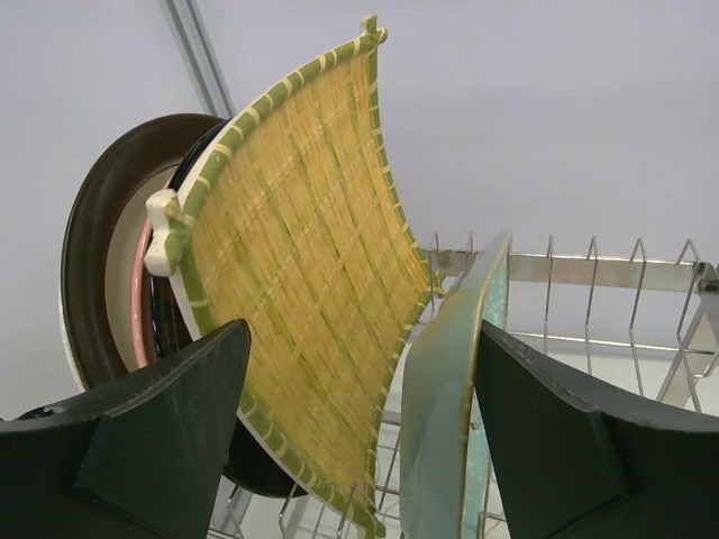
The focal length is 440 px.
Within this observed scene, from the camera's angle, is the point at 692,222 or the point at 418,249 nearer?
the point at 418,249

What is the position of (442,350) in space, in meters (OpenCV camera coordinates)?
(0.024, 0.022, 0.133)

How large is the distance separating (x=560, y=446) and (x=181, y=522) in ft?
0.264

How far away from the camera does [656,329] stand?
65.8 cm

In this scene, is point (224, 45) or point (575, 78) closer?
point (575, 78)

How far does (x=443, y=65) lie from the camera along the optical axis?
49.1 centimetres

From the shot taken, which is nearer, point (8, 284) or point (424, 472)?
point (424, 472)

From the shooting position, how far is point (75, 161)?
15.87 inches

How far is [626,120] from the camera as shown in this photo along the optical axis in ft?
1.568

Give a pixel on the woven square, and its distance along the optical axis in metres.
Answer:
(305, 282), 0.218 metres

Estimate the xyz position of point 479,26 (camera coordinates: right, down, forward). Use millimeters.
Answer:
(121, -262, 457)

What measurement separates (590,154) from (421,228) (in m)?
0.236

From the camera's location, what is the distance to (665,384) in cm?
36.7

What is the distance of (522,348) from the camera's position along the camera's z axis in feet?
0.366

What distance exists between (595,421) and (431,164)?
0.534 metres

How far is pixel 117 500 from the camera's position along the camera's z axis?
0.070 meters

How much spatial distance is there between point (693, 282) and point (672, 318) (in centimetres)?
40.2

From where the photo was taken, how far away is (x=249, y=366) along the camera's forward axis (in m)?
0.174
